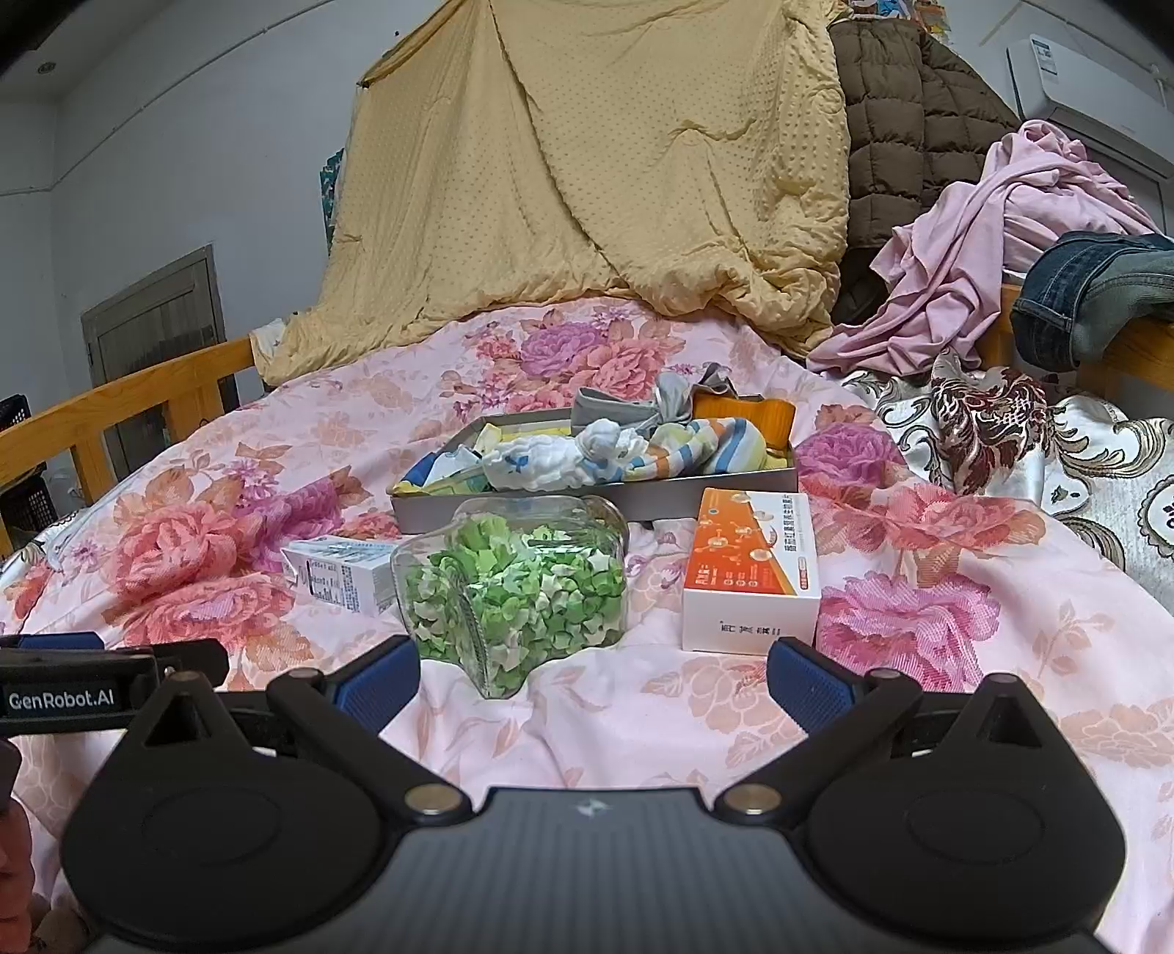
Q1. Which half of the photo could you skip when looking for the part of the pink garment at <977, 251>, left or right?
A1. left

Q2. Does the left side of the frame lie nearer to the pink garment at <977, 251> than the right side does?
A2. no

